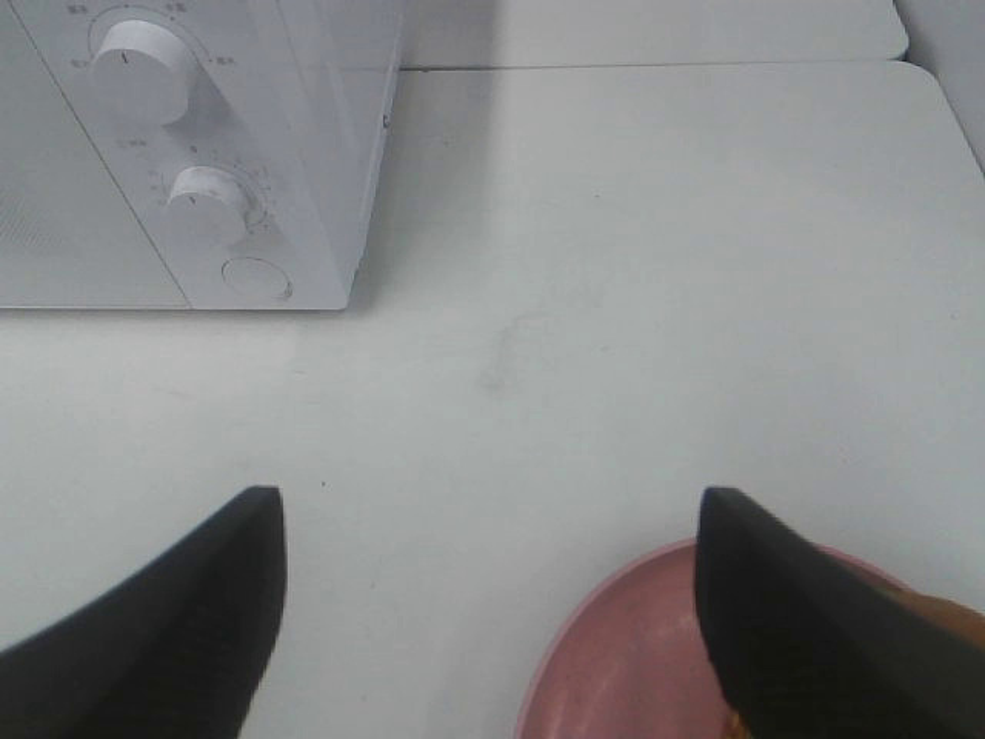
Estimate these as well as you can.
### If the camera had to face the knob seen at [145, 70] squarely, which way would it rotate, left or right?
Options: right | left
left

### If you stood where the camera is, facing the same way, which way, right or left, would you turn your head to look straight at the knob?
Options: right | left
left

### If the microwave seen at [193, 142] were shoved to the left across the picture, would it head toward the edge or the middle?
Options: the middle | the edge
the edge

